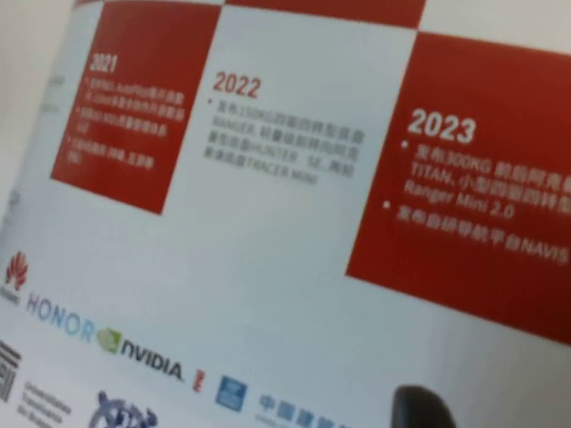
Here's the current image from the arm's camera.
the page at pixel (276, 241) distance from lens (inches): 6.1
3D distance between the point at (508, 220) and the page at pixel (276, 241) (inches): 1.8
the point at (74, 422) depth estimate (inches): 6.6
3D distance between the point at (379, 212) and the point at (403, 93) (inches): 1.0
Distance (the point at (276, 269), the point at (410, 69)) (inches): 1.9
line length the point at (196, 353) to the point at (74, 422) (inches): 1.4
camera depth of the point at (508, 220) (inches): 5.3
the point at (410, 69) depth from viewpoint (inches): 5.8
